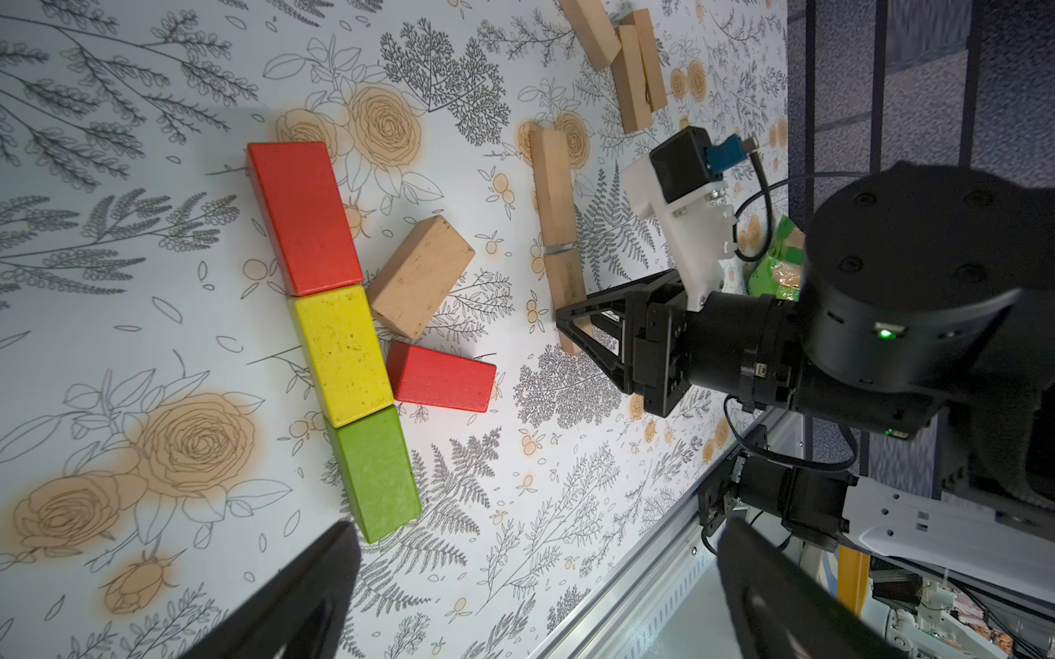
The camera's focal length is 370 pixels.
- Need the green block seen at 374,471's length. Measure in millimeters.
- 60 mm
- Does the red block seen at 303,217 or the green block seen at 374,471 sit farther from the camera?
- the green block
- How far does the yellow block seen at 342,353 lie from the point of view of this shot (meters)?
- 0.173 m
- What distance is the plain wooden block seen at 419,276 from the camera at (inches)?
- 7.6 in
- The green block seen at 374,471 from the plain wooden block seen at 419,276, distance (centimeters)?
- 9.5 cm
